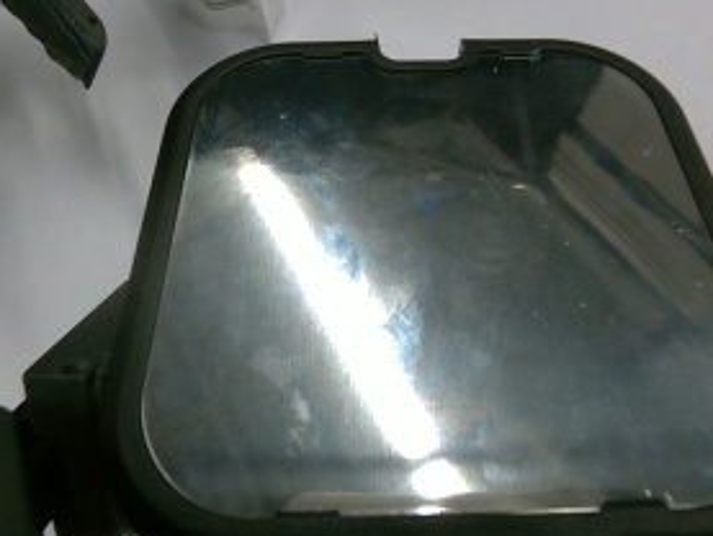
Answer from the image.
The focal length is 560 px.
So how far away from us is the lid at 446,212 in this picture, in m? About 0.081 m
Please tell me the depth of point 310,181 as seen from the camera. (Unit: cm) About 8.5 cm
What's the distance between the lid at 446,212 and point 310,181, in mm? About 21 mm
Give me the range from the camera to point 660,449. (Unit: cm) About 6.0 cm
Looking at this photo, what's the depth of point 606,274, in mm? About 74 mm
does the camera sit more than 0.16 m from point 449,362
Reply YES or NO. NO
